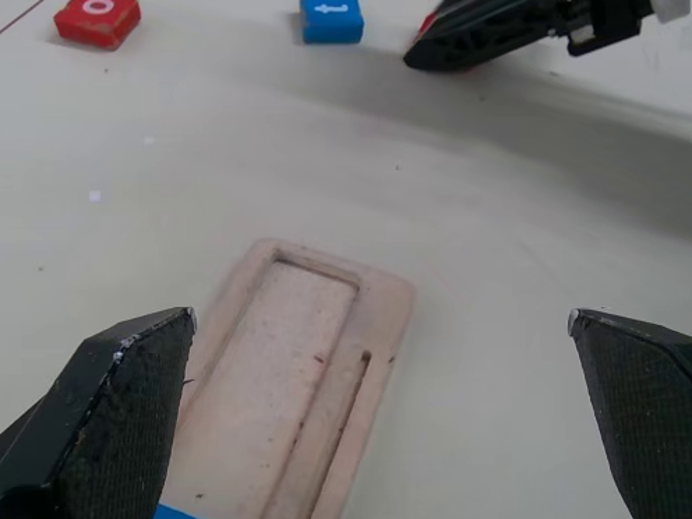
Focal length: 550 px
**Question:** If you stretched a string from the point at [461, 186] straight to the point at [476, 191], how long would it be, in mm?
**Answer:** 7 millimetres

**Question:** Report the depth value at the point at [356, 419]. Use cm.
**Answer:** 15.7 centimetres

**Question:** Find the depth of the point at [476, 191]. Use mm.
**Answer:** 224 millimetres

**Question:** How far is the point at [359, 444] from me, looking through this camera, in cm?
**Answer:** 15.3 centimetres

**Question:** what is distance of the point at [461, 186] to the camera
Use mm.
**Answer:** 225 millimetres

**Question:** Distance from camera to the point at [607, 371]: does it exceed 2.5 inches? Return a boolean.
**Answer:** True

